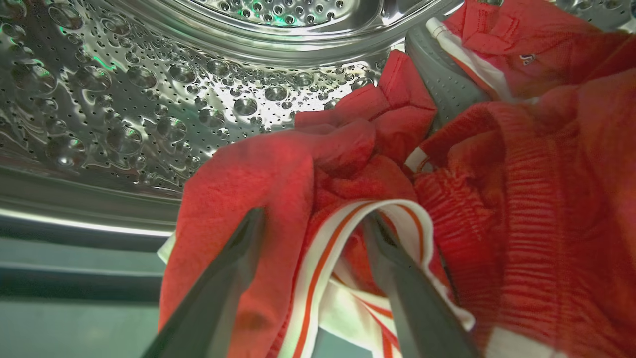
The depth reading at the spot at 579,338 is 6.1 centimeters.
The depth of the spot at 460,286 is 9.4 centimeters.
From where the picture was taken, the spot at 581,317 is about 6.2 centimeters away.
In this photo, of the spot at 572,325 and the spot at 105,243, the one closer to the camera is the spot at 572,325.
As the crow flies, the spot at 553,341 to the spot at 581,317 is 1.0 centimeters.
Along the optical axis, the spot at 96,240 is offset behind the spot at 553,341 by 5.1 centimeters.
